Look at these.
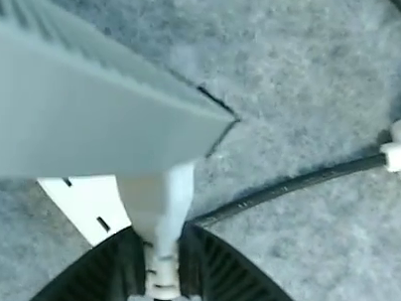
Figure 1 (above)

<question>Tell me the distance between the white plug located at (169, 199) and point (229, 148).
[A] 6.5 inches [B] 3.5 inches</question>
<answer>B</answer>
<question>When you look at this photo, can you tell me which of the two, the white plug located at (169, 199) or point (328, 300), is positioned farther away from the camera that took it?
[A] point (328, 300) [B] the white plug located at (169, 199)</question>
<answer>A</answer>
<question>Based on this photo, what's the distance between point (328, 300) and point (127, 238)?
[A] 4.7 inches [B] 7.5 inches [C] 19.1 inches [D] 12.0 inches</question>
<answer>A</answer>
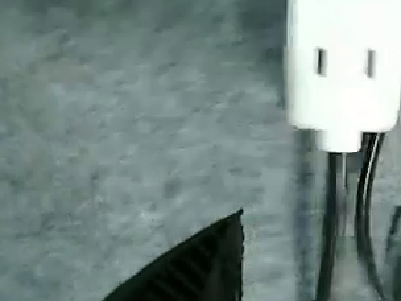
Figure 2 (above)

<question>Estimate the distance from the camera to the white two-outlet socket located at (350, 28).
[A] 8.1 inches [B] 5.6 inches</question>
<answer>B</answer>
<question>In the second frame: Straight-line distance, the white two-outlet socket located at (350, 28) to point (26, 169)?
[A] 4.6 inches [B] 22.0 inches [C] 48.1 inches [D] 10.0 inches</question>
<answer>A</answer>
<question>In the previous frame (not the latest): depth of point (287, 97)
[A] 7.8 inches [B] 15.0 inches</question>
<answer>A</answer>
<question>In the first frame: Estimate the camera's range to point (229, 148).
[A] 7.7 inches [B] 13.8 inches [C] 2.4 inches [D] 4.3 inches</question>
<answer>A</answer>
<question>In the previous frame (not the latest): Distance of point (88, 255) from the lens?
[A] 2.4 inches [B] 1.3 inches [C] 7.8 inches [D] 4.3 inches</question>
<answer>D</answer>
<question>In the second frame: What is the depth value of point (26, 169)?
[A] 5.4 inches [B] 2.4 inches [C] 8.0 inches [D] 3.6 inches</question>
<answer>C</answer>
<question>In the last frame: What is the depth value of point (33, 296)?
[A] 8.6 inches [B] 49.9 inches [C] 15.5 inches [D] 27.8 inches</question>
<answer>A</answer>
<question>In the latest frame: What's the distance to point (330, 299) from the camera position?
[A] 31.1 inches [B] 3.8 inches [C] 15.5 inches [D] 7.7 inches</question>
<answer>D</answer>
